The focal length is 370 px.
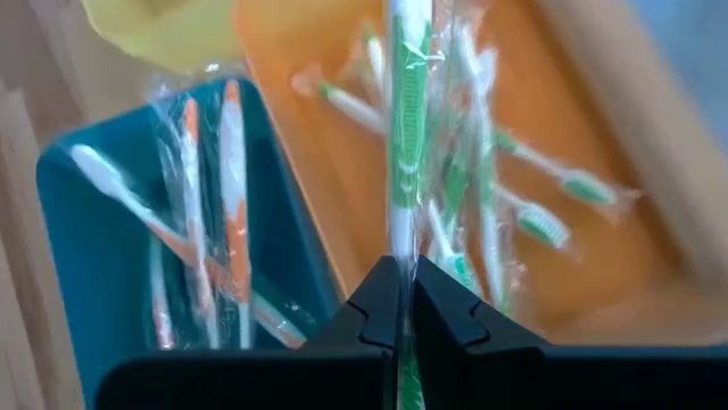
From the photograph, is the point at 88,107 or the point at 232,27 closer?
the point at 232,27

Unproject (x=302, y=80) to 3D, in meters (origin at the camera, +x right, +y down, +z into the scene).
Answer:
(-0.047, -0.085, 0.250)

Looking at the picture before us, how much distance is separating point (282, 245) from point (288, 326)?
0.160 ft

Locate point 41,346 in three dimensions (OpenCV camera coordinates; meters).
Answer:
(-0.222, 0.096, 0.246)

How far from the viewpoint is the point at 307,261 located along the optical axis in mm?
226

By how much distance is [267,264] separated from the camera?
0.751 ft

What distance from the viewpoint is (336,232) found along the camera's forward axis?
23.2 centimetres

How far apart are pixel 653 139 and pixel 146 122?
276 millimetres

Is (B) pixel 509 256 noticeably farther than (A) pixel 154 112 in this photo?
Yes

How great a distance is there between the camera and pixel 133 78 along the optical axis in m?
0.268

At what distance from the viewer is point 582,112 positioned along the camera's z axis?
232mm

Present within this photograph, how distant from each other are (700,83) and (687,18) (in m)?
0.045

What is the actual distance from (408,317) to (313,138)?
17.9cm

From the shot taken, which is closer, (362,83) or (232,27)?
(232,27)

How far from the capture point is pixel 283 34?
0.230 metres

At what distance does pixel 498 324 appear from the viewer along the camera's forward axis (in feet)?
0.211

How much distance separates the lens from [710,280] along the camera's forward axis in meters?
0.195
